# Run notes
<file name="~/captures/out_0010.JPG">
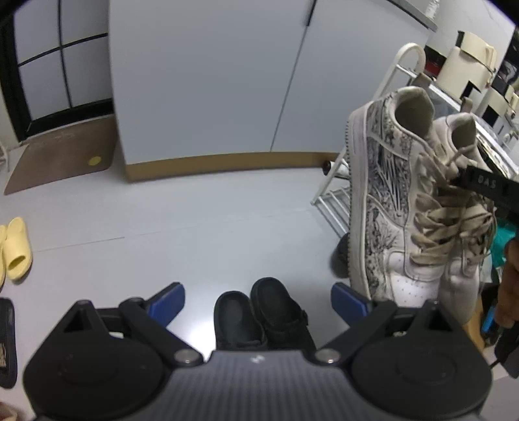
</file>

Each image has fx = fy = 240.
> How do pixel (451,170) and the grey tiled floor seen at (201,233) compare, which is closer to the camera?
pixel (451,170)
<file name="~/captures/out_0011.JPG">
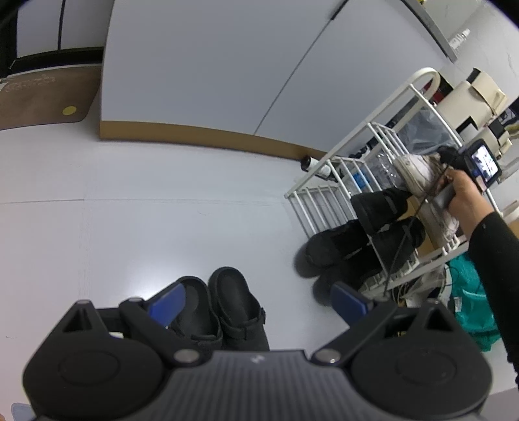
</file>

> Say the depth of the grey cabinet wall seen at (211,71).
50.1 cm
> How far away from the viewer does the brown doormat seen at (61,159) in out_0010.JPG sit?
73.3 cm
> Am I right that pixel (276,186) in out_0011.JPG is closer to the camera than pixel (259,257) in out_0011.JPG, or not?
no
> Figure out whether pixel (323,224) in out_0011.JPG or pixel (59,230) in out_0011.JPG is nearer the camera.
pixel (59,230) in out_0011.JPG
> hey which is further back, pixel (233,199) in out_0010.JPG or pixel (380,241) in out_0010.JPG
pixel (233,199) in out_0010.JPG
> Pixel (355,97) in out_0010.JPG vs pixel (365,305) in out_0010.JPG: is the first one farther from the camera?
yes
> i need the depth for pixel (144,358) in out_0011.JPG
5.6 cm
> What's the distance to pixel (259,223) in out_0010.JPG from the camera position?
74.2 cm
